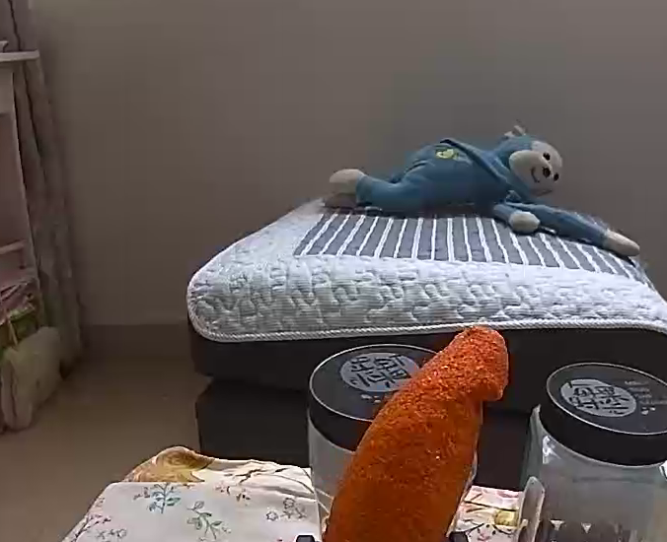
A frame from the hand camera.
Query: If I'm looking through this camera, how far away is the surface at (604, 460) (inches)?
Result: Approximately 11.7 inches
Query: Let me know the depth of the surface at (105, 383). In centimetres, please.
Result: Approximately 125.7 centimetres
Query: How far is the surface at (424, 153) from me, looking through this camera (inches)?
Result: Approximately 36.0 inches
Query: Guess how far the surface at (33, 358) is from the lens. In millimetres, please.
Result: Approximately 1123 millimetres
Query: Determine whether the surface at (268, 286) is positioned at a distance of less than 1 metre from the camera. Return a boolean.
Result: True
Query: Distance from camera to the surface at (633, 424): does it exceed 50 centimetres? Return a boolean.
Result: False
